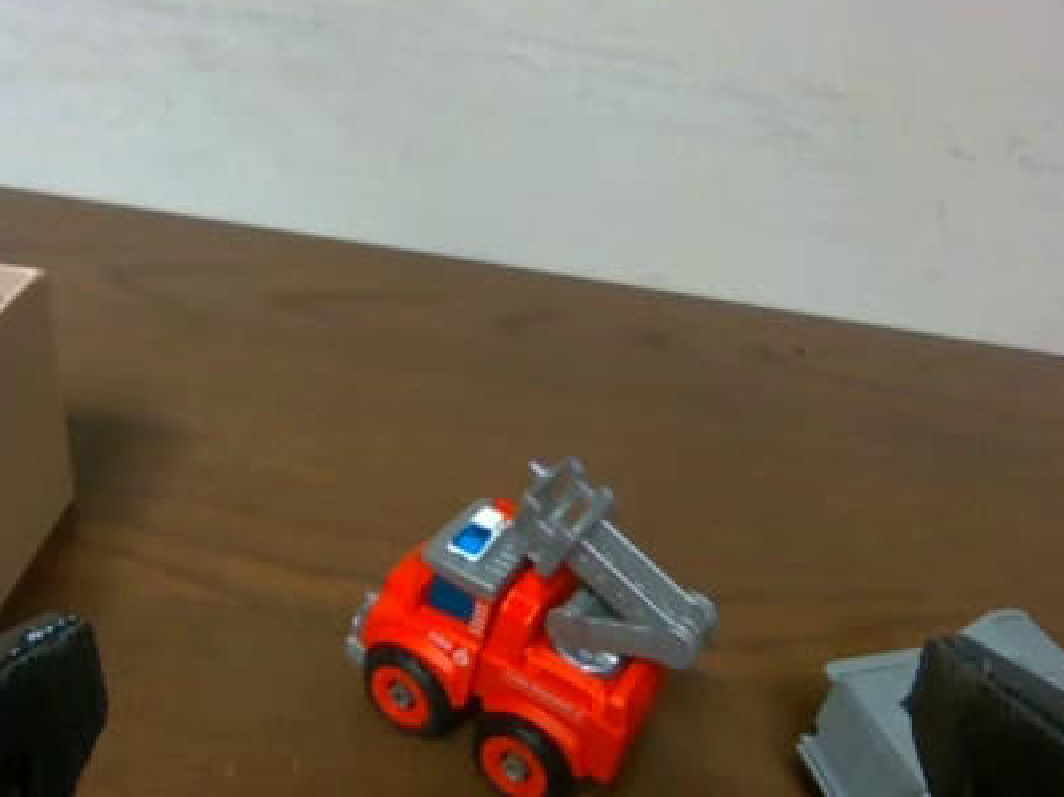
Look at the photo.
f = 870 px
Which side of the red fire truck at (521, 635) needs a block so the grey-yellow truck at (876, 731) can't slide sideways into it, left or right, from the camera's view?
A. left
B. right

B

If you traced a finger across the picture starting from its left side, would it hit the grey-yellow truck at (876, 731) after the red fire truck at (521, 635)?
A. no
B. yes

B

